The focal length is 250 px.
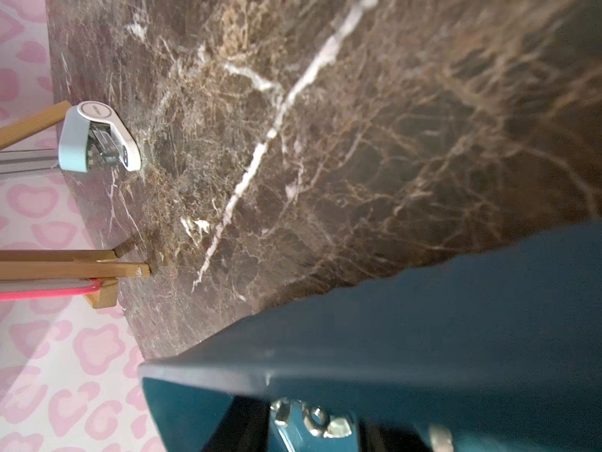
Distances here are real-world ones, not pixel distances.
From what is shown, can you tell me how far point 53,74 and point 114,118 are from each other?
226 mm

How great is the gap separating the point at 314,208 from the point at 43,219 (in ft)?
2.247

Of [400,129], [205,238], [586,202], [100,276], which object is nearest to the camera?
[586,202]

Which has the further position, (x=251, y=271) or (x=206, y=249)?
(x=206, y=249)

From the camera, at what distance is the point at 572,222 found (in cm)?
5.9

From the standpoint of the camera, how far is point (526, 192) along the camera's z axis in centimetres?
6.3

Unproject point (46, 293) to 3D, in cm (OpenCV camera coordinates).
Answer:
(-21.7, 5.4, 22.1)

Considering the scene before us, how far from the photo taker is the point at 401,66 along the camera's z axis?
74mm

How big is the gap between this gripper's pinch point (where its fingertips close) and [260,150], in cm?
9.3

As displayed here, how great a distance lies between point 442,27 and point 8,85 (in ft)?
1.948

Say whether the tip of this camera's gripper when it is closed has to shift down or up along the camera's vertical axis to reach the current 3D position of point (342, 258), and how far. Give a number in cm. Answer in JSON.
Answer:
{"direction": "up", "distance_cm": 3.8}

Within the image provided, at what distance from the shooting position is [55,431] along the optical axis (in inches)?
18.46

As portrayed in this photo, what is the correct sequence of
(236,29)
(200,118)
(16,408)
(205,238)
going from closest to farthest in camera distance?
(236,29)
(200,118)
(205,238)
(16,408)

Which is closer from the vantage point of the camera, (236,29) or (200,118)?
(236,29)

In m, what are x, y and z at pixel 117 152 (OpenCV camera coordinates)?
(-0.159, -0.059, 0.224)

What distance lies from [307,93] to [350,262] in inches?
2.57

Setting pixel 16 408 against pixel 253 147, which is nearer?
pixel 253 147

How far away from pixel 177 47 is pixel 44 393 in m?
0.638

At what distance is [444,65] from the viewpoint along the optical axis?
0.220ft

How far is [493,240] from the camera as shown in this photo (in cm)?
7.0

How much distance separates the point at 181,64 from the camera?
0.147 m

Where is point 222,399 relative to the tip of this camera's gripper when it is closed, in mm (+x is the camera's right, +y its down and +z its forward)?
(-54, 54, 70)

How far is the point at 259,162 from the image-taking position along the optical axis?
12.7cm

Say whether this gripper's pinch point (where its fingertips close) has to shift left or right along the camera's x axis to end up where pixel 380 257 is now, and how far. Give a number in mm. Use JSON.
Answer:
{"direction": "right", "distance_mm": 27}

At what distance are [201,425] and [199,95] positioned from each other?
0.183 m

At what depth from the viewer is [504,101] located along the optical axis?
61mm

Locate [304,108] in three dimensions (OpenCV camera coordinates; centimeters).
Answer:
(0.2, -4.3, 10.0)
